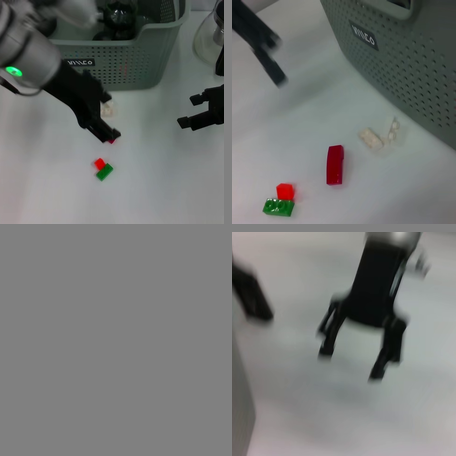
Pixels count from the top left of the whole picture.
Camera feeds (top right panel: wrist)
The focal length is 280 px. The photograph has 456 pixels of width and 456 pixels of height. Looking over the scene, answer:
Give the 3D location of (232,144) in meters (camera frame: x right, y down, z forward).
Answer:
(-0.161, 0.046, 0.416)

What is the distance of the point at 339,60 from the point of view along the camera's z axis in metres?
0.462

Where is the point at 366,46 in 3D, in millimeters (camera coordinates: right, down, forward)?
(25, -72, 307)

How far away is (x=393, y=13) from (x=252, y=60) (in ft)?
1.335

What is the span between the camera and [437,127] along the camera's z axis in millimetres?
279

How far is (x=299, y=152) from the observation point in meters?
0.363

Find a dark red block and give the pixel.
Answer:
(335,164)

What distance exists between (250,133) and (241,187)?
0.285 ft

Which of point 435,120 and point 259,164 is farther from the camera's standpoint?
point 259,164

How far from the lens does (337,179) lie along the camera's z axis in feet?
1.004

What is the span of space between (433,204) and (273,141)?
22.5 centimetres

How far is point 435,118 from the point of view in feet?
0.887

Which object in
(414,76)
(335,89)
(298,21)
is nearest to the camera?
(414,76)

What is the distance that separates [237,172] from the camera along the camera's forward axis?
0.378m

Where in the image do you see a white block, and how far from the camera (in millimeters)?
(370,138), 332 millimeters

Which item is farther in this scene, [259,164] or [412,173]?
[259,164]

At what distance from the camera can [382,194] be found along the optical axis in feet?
0.950

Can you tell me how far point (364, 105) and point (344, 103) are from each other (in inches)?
1.29

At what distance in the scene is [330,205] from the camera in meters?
0.302
